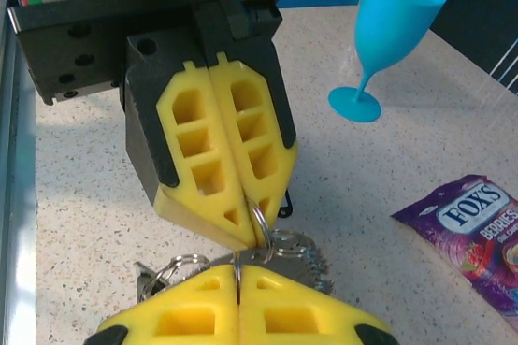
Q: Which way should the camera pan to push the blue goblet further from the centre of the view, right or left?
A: left
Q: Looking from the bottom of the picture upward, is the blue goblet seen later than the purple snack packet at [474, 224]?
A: yes
